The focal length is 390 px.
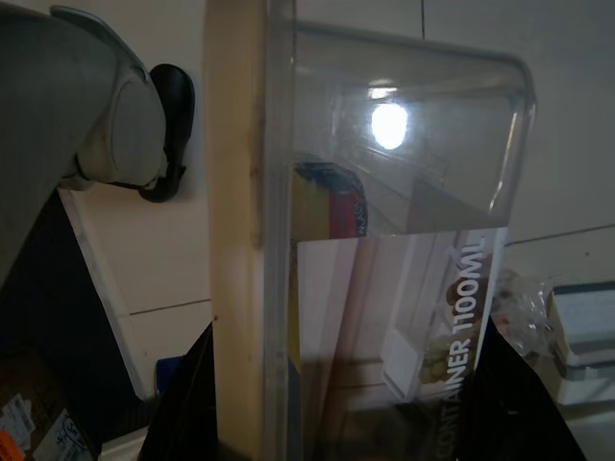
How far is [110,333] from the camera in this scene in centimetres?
64.4

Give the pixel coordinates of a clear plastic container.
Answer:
(404, 240)

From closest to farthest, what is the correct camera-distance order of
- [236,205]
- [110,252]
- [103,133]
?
[236,205], [103,133], [110,252]

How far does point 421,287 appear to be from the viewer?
0.071m

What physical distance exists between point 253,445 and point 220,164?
1.88 inches

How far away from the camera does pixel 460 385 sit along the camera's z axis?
0.075 metres

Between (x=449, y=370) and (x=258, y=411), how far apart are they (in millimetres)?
37

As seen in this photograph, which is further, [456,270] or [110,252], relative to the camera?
[110,252]

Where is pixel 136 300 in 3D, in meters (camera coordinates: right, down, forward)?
(-0.282, 0.123, 0.640)

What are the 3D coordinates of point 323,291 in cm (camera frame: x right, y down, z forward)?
(0.3, 1.2, 7.1)

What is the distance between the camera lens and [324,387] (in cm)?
7.6

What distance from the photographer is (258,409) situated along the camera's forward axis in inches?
2.53

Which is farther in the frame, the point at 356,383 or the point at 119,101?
the point at 119,101

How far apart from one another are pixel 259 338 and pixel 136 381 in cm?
70.9

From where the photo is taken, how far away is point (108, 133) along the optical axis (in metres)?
0.231

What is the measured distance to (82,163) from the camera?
9.60 inches

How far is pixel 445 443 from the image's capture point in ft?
0.258

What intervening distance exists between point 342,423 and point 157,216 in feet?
1.917
